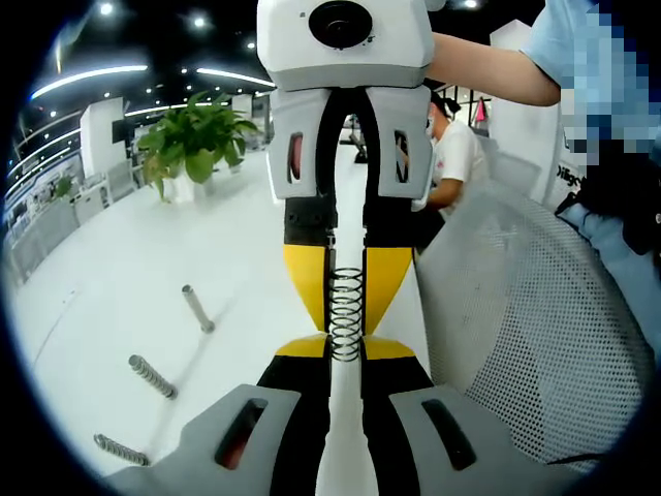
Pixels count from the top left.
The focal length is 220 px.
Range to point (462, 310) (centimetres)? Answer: 19.2 cm
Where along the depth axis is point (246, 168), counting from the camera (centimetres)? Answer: 85.1 cm
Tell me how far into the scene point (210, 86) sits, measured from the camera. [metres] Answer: 3.906 m
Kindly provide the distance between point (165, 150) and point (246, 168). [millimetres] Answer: 476 mm
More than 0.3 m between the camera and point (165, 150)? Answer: yes
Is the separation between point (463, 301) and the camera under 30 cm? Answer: yes
